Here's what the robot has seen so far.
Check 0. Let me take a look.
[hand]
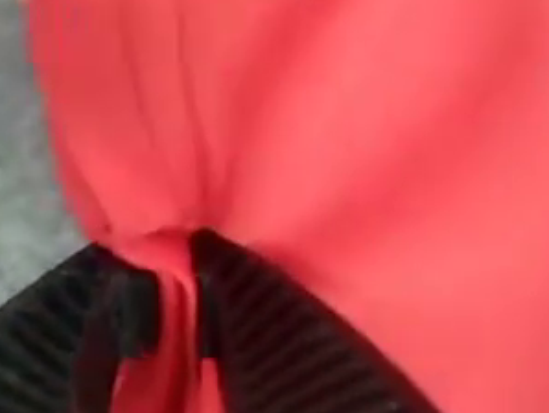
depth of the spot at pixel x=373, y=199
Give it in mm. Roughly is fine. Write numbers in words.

one hundred nine millimetres

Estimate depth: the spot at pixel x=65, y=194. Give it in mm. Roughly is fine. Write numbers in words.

one hundred ten millimetres

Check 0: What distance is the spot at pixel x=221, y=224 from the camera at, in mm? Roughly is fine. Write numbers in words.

one hundred twelve millimetres

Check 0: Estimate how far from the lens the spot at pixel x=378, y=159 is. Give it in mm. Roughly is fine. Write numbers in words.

one hundred six millimetres

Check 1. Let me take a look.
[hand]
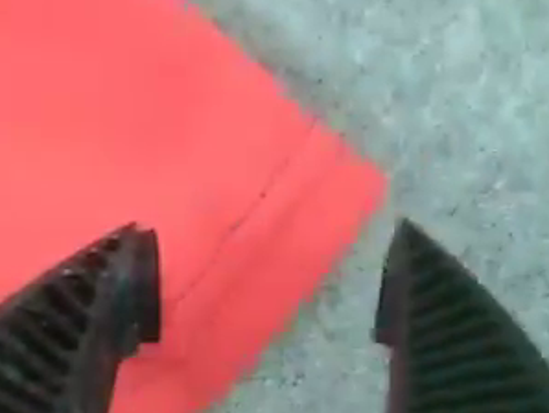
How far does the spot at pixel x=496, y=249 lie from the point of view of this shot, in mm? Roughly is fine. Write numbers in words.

one hundred ninety-one millimetres

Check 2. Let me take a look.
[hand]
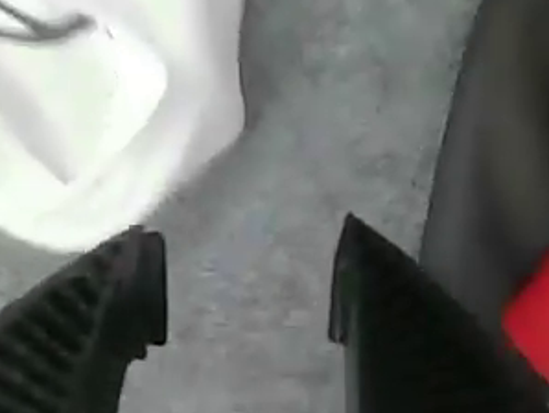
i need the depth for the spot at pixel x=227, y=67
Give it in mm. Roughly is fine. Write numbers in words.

two hundred five millimetres

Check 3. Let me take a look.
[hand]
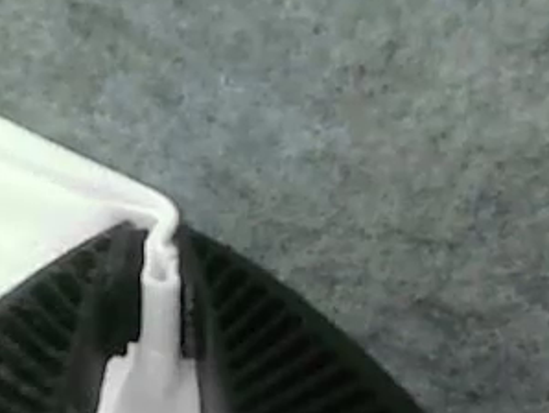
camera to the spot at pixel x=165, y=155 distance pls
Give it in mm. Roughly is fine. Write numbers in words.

one hundred fifteen millimetres

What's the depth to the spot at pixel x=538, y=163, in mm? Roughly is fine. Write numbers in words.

one hundred nineteen millimetres

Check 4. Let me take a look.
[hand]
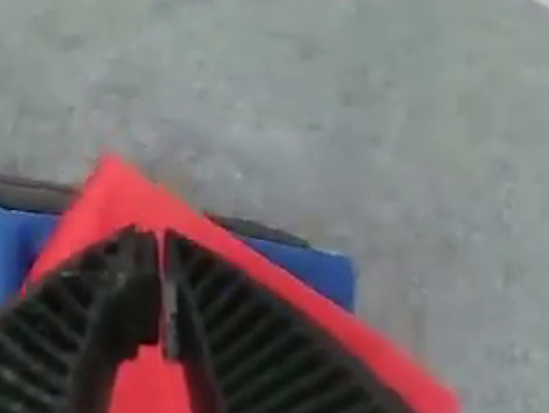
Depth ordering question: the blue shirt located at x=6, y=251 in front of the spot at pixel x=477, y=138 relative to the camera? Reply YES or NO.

YES

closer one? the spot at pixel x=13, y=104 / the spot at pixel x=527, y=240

the spot at pixel x=13, y=104

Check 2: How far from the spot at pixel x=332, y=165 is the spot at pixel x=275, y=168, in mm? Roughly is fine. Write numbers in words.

fifteen millimetres

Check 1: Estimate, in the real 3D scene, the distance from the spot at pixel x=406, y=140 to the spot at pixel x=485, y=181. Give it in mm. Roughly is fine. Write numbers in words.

twenty-one millimetres

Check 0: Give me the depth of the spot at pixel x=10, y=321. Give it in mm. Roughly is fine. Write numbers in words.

one hundred three millimetres

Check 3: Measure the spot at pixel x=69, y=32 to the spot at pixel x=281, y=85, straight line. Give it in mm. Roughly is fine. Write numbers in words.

twenty-nine millimetres

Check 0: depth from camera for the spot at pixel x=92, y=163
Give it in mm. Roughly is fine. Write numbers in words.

one hundred six millimetres

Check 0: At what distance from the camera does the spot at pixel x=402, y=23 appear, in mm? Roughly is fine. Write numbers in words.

ninety-five millimetres

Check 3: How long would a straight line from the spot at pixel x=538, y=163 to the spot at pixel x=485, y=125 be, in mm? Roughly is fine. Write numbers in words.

nine millimetres

